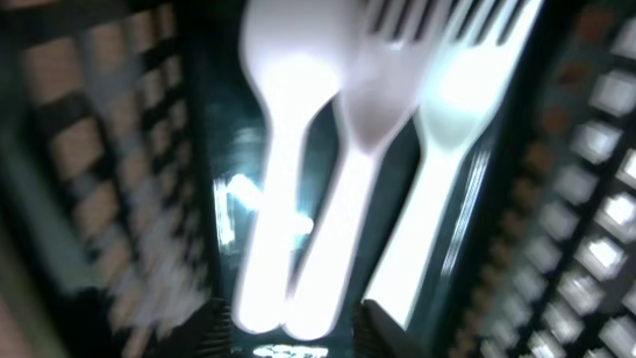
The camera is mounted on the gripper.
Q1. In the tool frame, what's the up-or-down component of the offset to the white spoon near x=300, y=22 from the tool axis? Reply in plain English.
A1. Moving 6.7 centimetres up aligns it.

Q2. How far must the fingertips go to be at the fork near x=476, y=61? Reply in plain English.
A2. The gap is 9.2 centimetres.

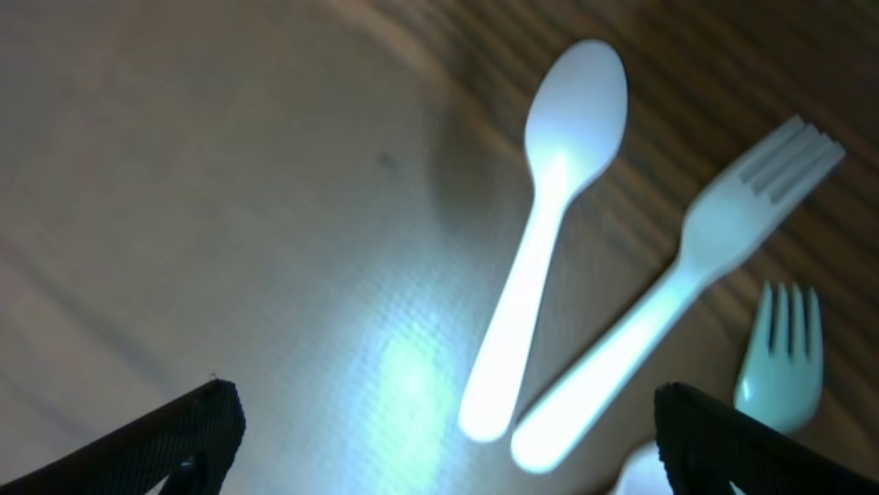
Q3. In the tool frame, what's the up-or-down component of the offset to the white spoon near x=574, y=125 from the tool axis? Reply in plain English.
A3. Moving 4.1 centimetres up aligns it.

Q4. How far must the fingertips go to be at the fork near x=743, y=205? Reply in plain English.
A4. The gap is 14.0 centimetres.

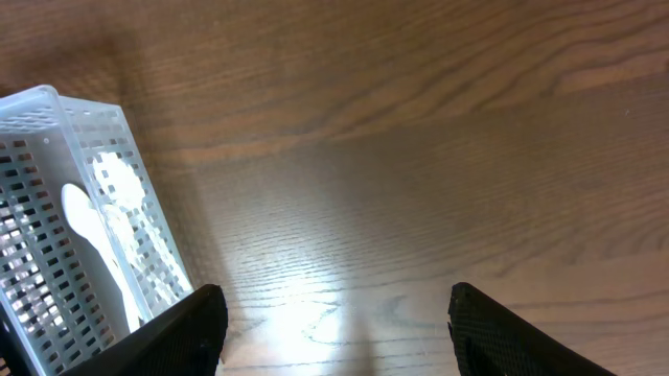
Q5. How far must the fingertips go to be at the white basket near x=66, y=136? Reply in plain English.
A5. The gap is 27.3 centimetres.

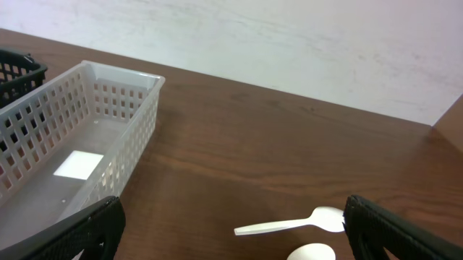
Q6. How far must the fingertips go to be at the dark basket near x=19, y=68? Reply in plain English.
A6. The gap is 38.4 centimetres.

